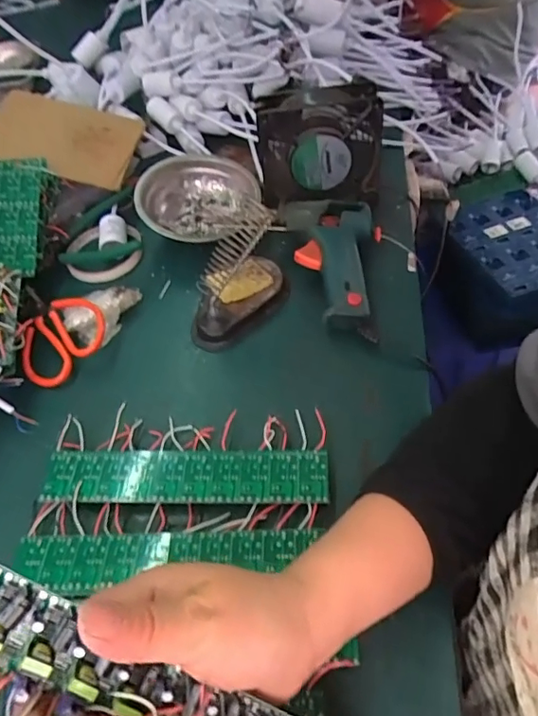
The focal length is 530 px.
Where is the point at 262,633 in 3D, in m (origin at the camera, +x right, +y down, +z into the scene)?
(-0.003, 0.119, 0.233)

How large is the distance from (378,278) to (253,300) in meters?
0.120

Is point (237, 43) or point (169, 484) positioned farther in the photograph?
point (237, 43)

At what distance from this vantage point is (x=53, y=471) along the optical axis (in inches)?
15.35

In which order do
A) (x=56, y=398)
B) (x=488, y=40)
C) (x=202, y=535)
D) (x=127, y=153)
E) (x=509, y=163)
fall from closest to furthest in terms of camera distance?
1. (x=202, y=535)
2. (x=56, y=398)
3. (x=127, y=153)
4. (x=509, y=163)
5. (x=488, y=40)

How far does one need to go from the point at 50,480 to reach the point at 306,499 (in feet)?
0.605

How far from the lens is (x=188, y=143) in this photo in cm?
67.4

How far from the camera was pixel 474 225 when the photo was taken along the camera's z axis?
0.824m

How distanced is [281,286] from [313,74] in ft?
0.874

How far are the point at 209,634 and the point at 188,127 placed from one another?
2.051 feet

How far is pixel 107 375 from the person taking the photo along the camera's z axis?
471 millimetres

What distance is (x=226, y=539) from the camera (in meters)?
0.347

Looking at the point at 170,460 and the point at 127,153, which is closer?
the point at 170,460

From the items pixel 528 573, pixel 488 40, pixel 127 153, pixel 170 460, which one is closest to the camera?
pixel 528 573

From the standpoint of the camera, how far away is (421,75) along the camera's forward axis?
2.518 feet

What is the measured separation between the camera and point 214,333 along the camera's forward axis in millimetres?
474

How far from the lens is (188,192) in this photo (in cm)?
60.2

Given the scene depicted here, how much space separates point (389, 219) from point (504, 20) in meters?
0.809

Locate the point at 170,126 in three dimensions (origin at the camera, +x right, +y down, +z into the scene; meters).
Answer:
(-0.127, -0.297, 0.671)

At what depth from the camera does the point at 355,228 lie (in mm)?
509

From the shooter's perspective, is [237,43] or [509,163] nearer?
[237,43]

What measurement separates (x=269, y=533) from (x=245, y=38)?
0.571 m

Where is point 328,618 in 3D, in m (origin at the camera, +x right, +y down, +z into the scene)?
(0.028, 0.123, 0.256)
